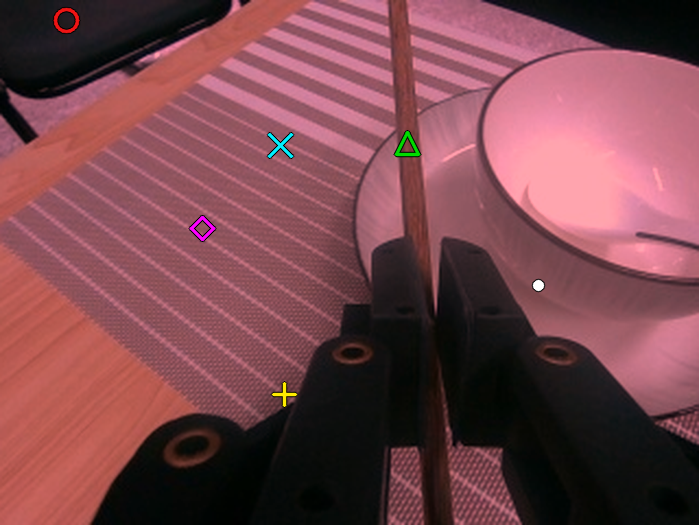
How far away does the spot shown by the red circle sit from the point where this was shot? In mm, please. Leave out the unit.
728
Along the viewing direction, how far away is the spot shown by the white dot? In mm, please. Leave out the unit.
166
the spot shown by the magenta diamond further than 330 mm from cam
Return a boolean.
false
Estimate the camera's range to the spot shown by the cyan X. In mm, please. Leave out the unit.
284
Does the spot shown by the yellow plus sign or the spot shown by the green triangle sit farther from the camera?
spot shown by the yellow plus sign
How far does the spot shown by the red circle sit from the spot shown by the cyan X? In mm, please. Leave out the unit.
650
